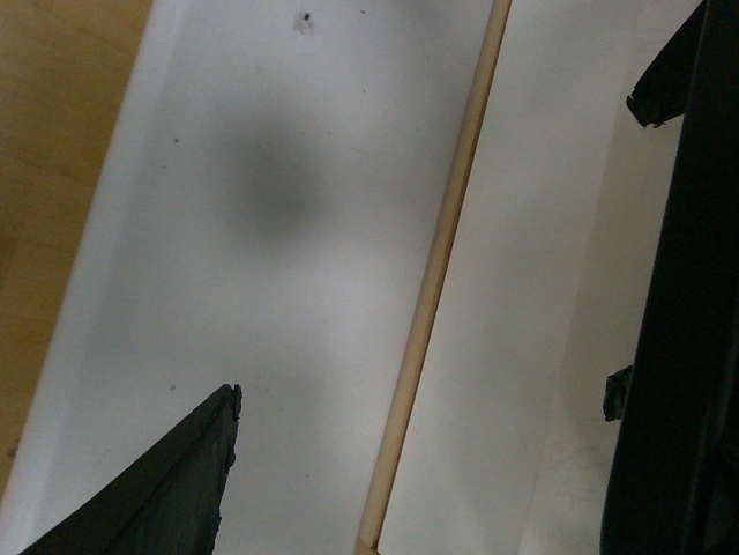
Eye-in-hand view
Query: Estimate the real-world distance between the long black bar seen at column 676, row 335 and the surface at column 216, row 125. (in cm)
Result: 18.6cm.
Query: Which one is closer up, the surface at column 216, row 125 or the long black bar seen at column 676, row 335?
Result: The long black bar seen at column 676, row 335.
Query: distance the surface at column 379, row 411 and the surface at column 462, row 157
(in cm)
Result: 15.3cm.
